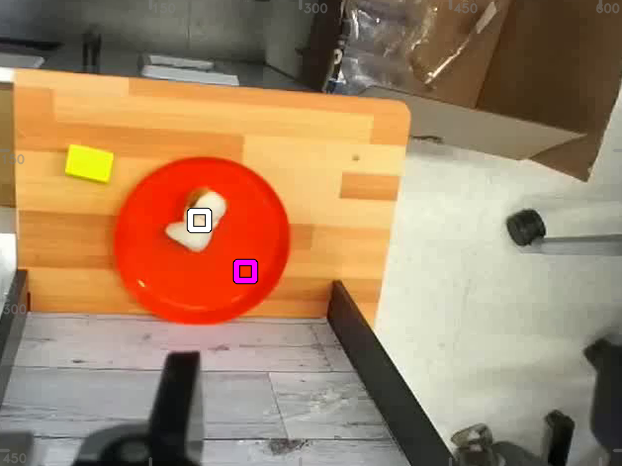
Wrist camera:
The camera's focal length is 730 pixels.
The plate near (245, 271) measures 7 in across.
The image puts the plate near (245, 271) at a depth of 31 in.
